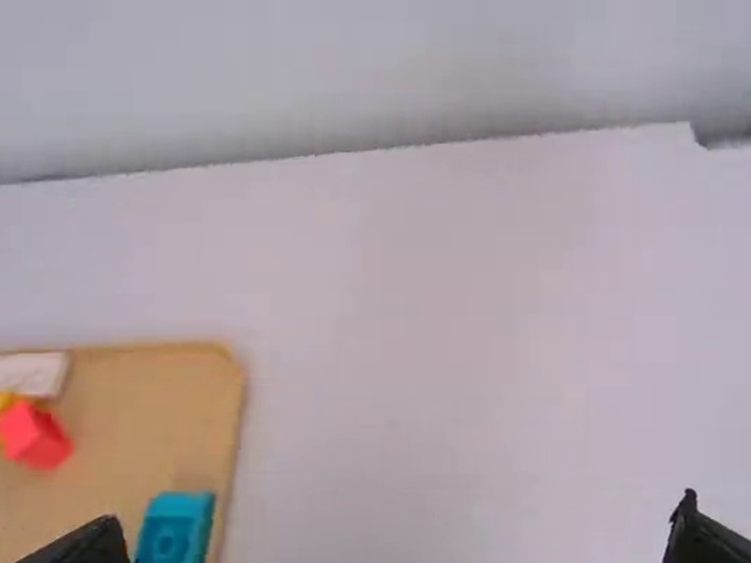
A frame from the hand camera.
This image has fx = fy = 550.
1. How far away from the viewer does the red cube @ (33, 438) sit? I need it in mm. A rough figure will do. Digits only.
323
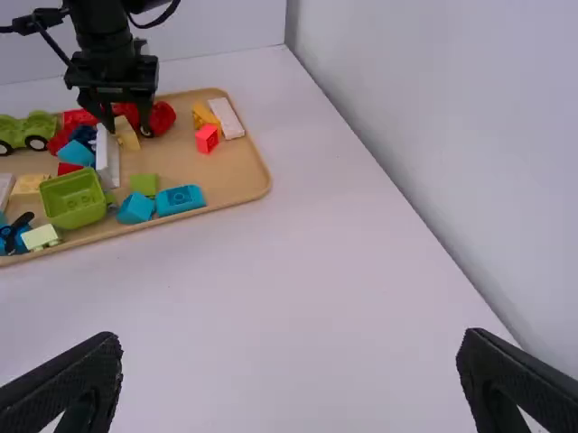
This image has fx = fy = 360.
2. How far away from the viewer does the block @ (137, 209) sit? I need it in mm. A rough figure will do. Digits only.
440
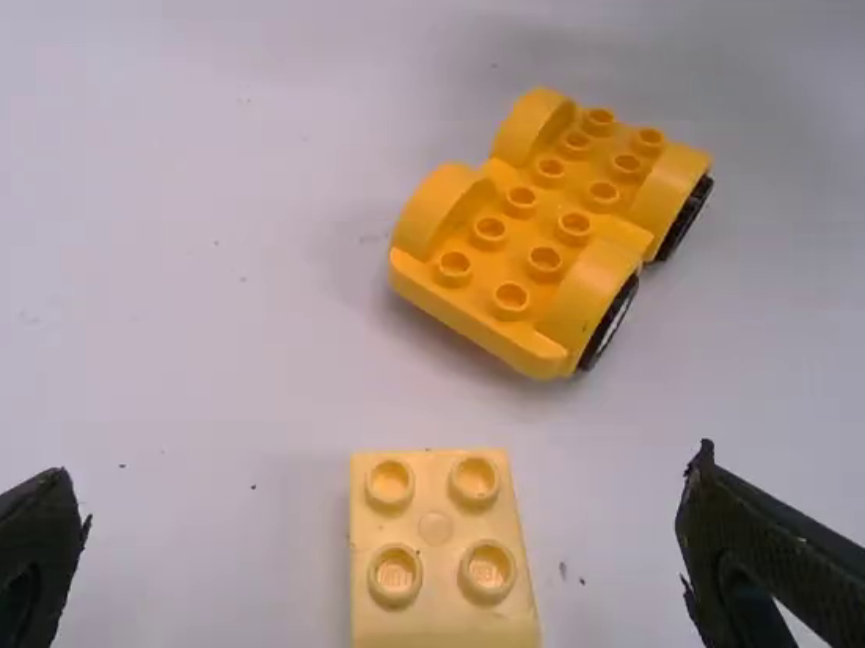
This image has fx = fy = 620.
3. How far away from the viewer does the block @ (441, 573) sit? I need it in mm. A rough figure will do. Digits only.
109
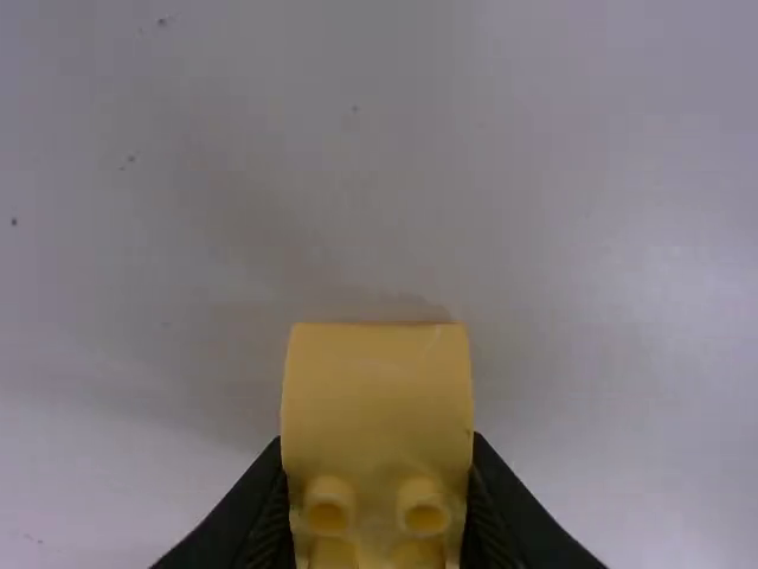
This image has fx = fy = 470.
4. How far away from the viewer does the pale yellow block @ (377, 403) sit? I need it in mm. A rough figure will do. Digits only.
77
